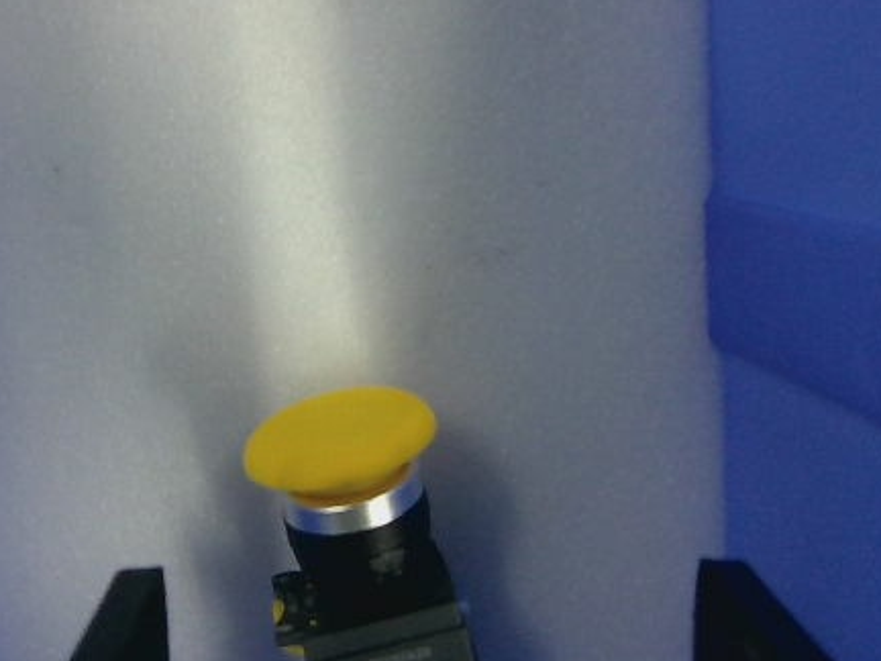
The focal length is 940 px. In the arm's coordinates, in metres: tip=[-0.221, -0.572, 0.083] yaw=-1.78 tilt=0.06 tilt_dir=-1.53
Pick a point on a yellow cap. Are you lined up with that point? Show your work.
Yellow cap: at (337, 447)
Going straight down, the gripper lands at: (411, 543)
Error right in the image ≈ -0.014 m
Error up in the image ≈ 0.018 m
Image right, in the arm's axes = (cos(yaw), sin(yaw)) = (cos(-1.78), sin(-1.78)) = (-0.208, -0.978)
Image up, in the arm's axes = (-sin(yaw), cos(yaw)) = (0.978, -0.208)
Move = error right * image right + error up * image up = -0.014 * (-0.208, -0.978) + 0.018 * (0.978, -0.208) = (0.021, 0.010) m
New position = tip + move = (-0.221, -0.572) + (0.021, 0.010) = (-0.200, -0.562) m
Length of the move = sqrt(0.021^2 + 0.010^2) = 0.023 m
Lined up (within 0.02 m)? 0.023 >= 0.02, so no
